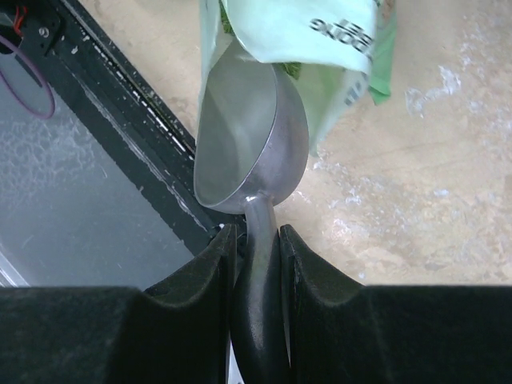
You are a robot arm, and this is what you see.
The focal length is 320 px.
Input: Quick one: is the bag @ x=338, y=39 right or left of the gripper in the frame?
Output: right
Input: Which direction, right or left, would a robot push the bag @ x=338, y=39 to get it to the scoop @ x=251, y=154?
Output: left
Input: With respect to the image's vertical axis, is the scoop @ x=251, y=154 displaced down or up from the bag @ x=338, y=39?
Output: down
